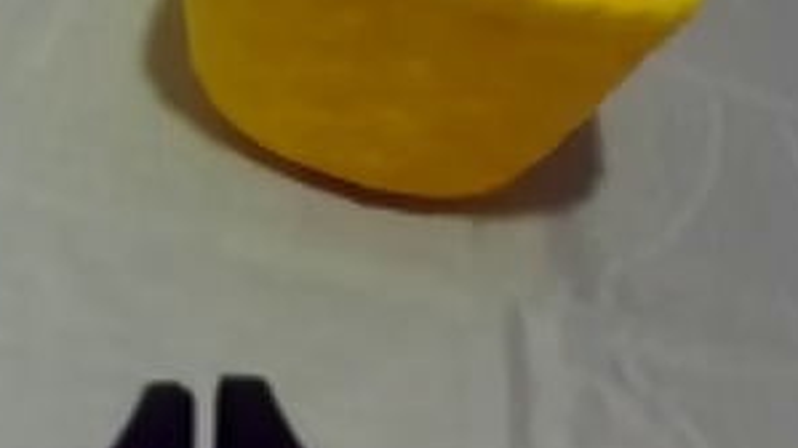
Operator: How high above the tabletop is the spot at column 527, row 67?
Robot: roughly 7.8 cm
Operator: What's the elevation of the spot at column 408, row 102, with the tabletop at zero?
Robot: roughly 5.2 cm
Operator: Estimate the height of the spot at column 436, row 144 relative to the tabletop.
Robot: roughly 3.5 cm
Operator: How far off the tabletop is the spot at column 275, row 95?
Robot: roughly 3.3 cm
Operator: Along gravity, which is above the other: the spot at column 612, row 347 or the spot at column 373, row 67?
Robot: the spot at column 373, row 67
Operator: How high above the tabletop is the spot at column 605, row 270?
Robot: roughly 0.0 cm
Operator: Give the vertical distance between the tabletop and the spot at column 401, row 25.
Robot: roughly 8.3 cm
